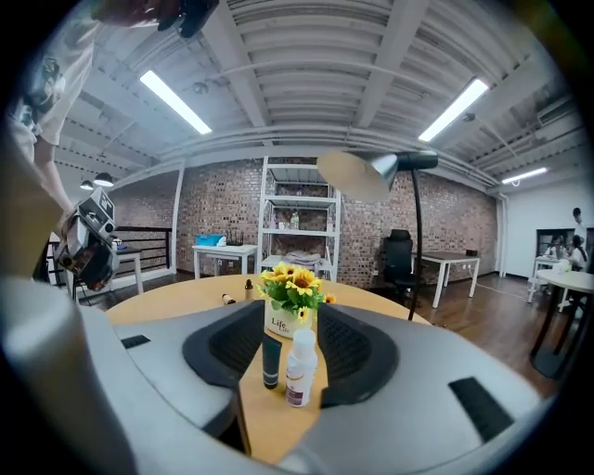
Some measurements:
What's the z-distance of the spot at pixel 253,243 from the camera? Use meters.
I'd estimate 2.445 m.

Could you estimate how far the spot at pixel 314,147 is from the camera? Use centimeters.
The spot at pixel 314,147 sits about 235.4 cm away.

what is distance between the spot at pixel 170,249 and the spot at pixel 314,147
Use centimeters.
That's roughly 372.2 cm.

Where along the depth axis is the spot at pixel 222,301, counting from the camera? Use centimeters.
Estimated at 44.2 cm.

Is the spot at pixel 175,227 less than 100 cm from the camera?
No

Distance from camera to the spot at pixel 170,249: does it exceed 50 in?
Yes

